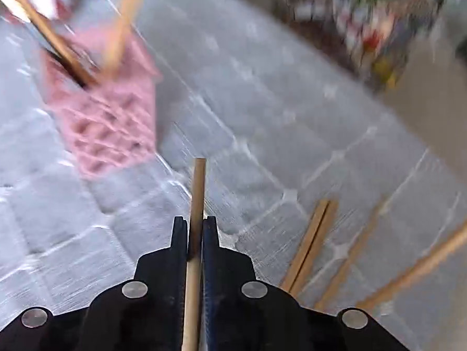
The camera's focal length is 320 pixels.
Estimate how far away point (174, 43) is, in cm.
37.4
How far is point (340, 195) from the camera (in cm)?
27.6
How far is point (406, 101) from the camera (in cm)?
87.3
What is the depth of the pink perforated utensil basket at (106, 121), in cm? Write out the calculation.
True size: about 7.0 cm
Edges: (55, 117), (155, 97)
Apparent size = sqrt((155 - 55)^2 + (117 - 97)^2) = 102 px
Distance from the camera = focal length * true size / apparent size = 320 * 7.0 / 102 = 22.0 cm
